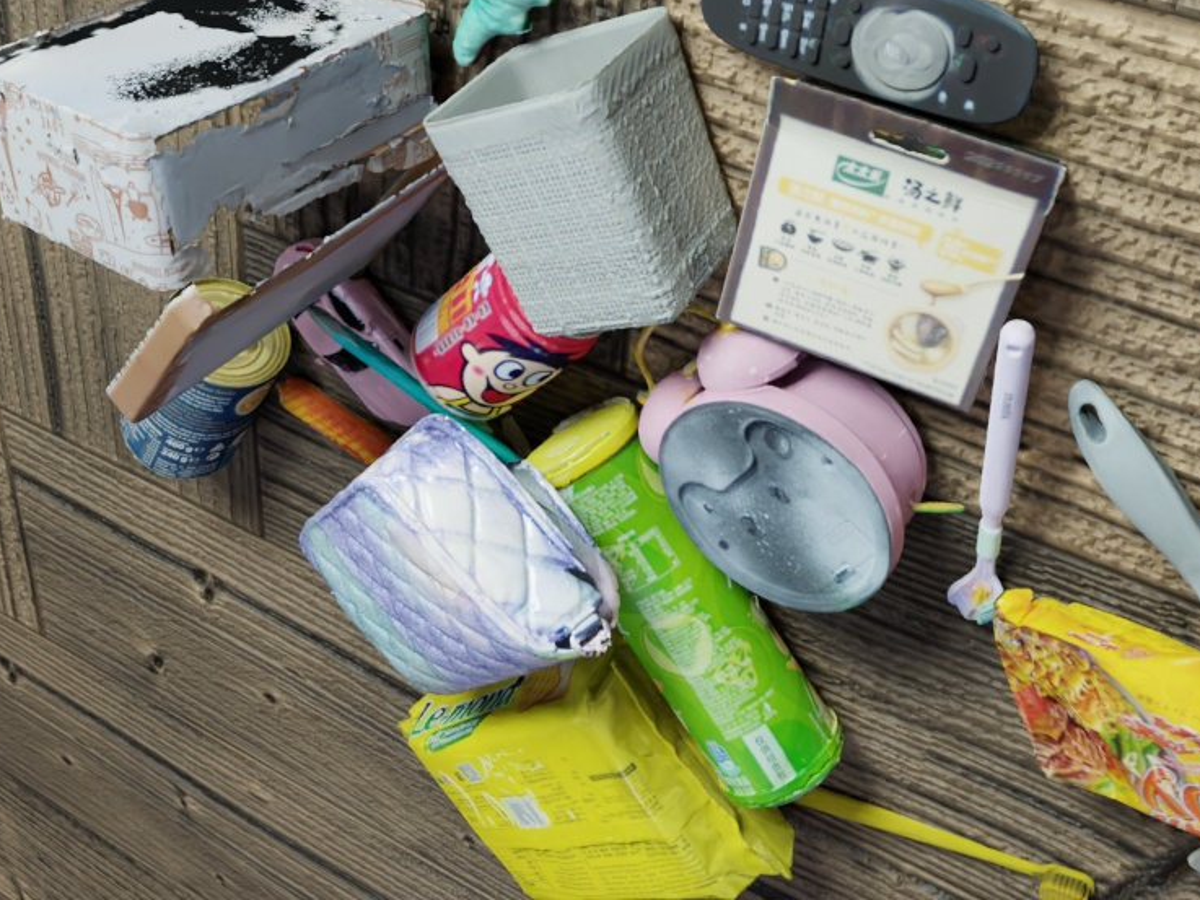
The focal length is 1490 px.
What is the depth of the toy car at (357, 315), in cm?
82.5
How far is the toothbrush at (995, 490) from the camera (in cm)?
63.4
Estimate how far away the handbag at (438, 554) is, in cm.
75.9
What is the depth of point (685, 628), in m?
0.729
